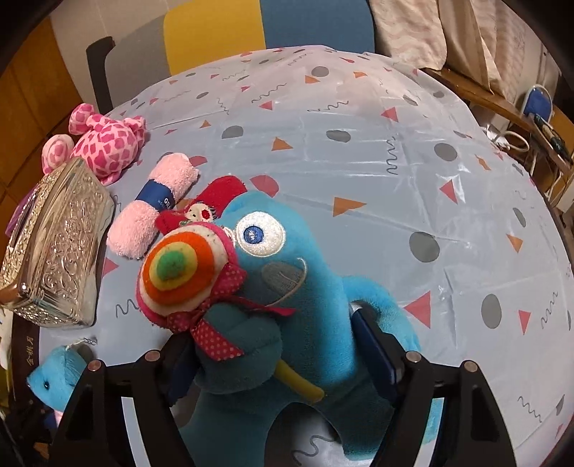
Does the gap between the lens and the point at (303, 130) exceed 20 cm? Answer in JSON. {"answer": true}
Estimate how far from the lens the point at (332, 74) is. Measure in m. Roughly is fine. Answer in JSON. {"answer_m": 0.27}
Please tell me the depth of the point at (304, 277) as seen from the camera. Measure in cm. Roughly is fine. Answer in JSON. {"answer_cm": 10}
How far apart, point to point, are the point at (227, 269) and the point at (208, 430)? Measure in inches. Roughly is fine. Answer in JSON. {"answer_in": 3}
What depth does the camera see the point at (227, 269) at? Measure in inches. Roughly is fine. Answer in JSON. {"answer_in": 4}
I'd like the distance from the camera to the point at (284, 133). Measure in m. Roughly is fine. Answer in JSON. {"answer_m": 0.25}
